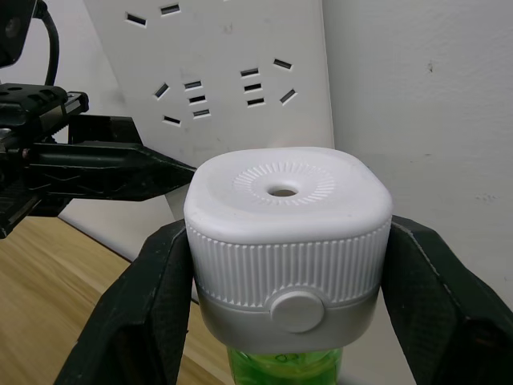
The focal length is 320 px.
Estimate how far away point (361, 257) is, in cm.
7.4
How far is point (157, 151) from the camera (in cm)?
13.4
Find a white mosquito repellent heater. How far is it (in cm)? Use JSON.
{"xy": [288, 216], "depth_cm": 7.2}
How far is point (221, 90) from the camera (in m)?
0.122
